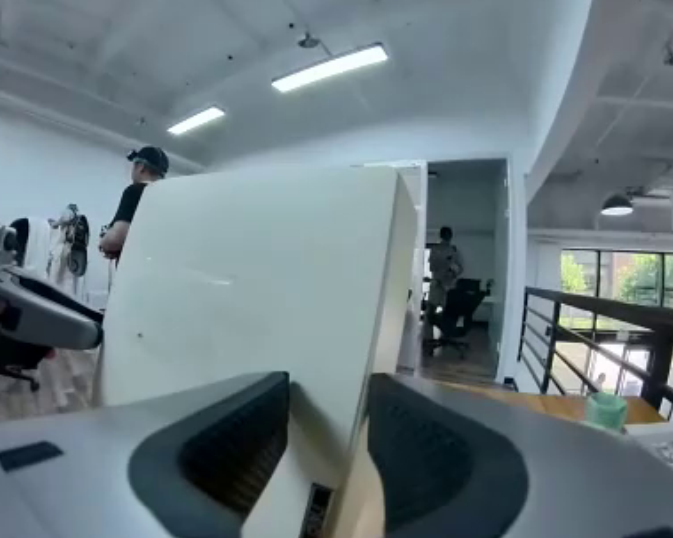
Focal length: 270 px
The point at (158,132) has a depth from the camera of 157.1 in.
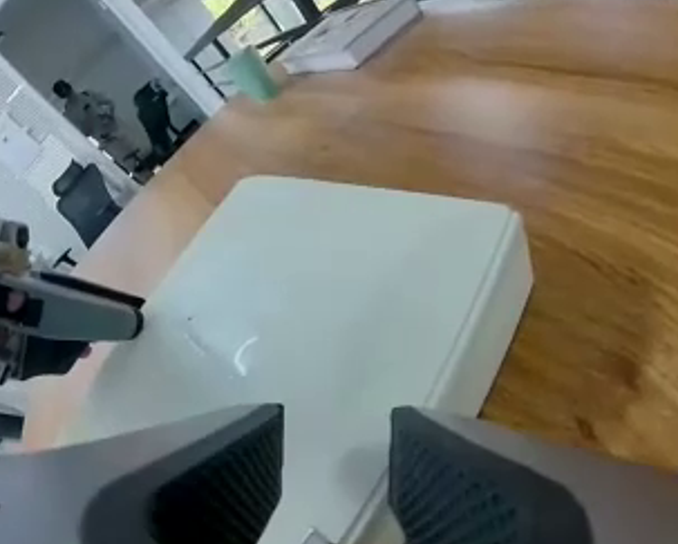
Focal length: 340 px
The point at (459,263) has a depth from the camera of 5.3 in.
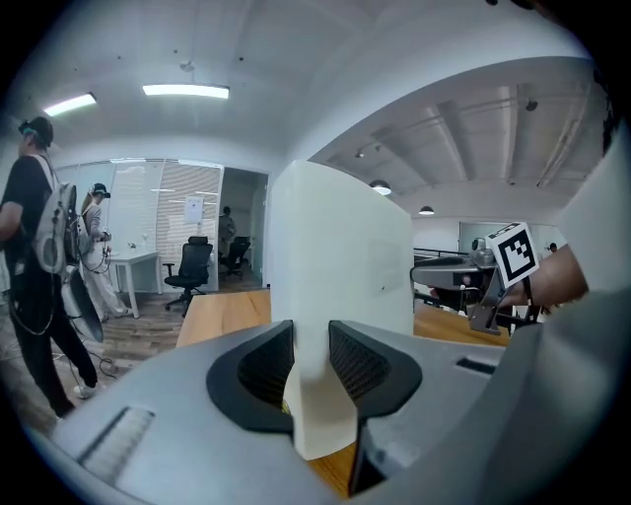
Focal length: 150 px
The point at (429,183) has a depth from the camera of 178.5 in.
